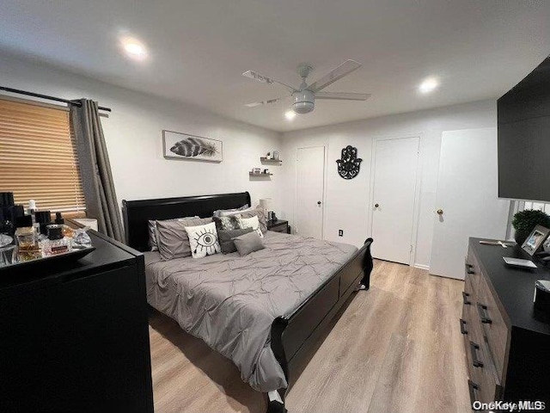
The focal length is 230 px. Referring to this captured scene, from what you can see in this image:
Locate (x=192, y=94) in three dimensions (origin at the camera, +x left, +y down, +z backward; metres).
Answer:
(0.99, -1.35, -2.79)

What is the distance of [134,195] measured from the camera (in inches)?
109

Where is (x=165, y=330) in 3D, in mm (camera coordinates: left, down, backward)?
(1067, 1210, -2264)

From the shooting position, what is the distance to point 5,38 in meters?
1.69

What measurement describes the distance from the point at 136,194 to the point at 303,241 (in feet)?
7.14

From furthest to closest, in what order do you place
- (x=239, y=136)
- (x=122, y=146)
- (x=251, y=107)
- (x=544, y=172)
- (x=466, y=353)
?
(x=239, y=136)
(x=251, y=107)
(x=122, y=146)
(x=466, y=353)
(x=544, y=172)

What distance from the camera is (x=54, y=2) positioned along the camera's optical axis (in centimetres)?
135

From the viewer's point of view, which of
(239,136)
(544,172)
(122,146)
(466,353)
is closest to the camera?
(544,172)

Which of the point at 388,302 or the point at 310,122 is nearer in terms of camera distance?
the point at 388,302

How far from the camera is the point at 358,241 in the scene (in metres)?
4.32

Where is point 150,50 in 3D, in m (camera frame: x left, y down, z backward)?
(0.98, -1.23, -1.84)

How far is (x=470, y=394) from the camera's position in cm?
153

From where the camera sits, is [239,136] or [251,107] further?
[239,136]

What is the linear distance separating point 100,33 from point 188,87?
3.27ft

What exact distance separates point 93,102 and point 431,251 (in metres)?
4.57

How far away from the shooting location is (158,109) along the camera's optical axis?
9.55 feet

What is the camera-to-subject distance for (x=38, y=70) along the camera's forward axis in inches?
81.2

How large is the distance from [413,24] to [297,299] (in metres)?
2.05

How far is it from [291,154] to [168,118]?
103 inches

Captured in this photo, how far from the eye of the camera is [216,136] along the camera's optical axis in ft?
12.0

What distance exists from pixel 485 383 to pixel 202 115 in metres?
3.84

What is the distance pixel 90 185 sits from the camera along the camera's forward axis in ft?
7.50

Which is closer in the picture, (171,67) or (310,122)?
(171,67)
